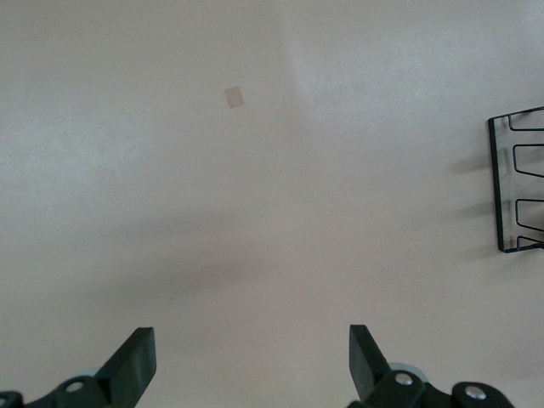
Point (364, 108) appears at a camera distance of 0.518 metres.
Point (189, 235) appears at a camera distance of 0.558 metres.
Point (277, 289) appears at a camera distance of 0.574 metres.
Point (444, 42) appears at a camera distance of 0.499 metres.
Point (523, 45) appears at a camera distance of 0.499 metres.
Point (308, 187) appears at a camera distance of 0.542 metres.
